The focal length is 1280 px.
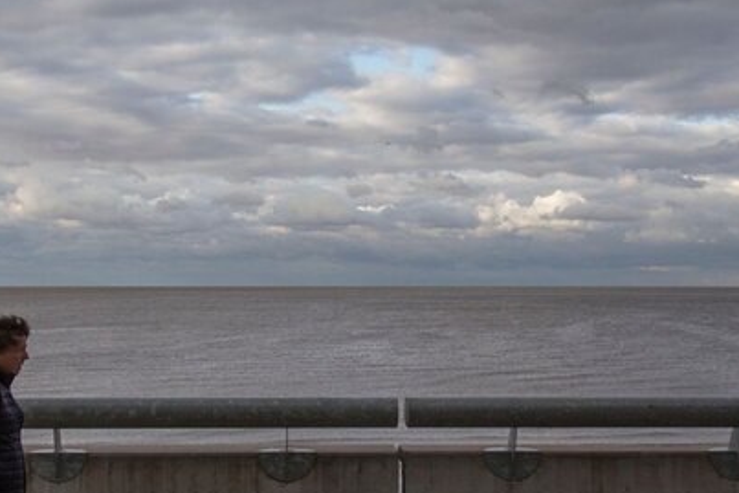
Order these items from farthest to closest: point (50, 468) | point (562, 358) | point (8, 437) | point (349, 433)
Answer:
point (562, 358) > point (349, 433) > point (50, 468) > point (8, 437)

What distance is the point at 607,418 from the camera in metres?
8.33

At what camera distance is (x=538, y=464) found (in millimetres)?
8167

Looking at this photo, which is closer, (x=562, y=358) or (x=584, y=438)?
(x=584, y=438)

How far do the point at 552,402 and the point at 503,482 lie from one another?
0.61 metres

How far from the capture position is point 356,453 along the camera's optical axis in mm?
8202

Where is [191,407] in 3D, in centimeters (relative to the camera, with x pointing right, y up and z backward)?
(-113, -103, -819)

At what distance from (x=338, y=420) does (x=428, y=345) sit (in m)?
59.4

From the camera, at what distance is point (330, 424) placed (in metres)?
8.59

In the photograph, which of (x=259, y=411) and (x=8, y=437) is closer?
(x=8, y=437)

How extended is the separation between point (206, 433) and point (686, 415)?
16.0m

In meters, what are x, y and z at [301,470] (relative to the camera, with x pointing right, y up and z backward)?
(-0.43, -1.41, -8.12)

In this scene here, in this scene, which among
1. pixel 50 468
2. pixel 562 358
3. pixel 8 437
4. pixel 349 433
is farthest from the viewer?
pixel 562 358

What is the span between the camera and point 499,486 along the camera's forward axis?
8.19 m

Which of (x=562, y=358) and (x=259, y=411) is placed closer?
(x=259, y=411)

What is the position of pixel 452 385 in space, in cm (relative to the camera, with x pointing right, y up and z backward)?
(255, -432, -3971)

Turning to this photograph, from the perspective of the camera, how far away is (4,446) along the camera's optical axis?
217 inches

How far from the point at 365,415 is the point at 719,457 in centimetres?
230

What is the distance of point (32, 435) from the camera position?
790 inches

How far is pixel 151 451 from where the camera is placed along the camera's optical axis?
26.8 feet

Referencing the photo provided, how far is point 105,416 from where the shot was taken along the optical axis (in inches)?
323

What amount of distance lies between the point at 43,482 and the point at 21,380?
34.9 m

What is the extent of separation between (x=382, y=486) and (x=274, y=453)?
718 mm
